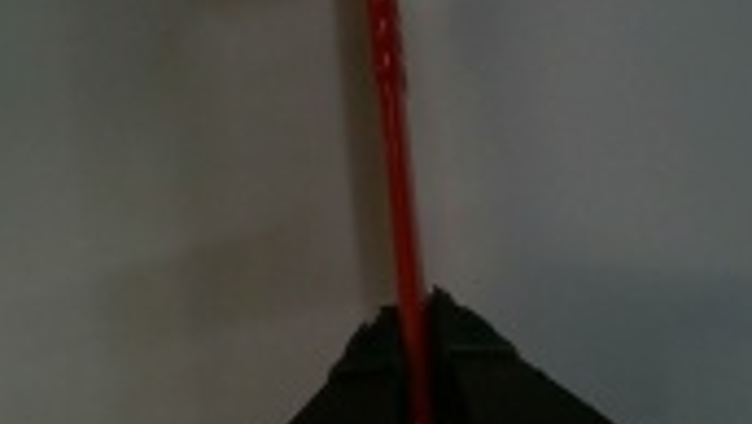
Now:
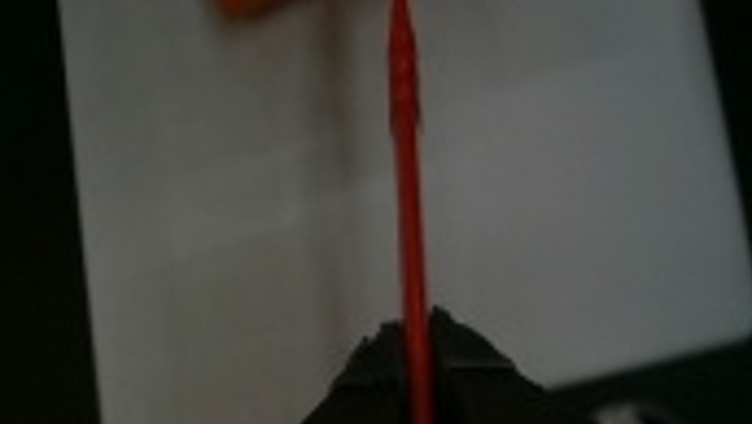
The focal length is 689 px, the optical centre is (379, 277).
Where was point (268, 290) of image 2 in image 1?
[263, 273]
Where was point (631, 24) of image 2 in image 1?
out of view
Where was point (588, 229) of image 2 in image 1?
out of view
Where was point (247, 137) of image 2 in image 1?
out of view
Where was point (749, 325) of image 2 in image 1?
out of view
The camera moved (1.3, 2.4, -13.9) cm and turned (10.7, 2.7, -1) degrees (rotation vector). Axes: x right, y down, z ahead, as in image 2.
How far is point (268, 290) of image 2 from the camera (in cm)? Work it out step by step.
Match in image 1: (263, 273)
Lens distortion: small
Without the rotation = (263, 273) rotated by (-10.7, -2.7, 1) degrees = (226, 401)
Parallax in y = 401 - 290 = 111 px
Pixels from centre = 401 - 277 = 124 px
Depth = (focal length * move down - pixels from centre * move ahead) / parallax = (689 * 2.4 - 124 * (-13.9)) / 111 = (1653.6 - (-1723.6)) / 111 = 3377.2 / 111 = 30.4 cm
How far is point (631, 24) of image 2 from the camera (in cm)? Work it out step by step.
Match in image 1: out of view, so can't triangulate
Depth ~ 28.1 cm
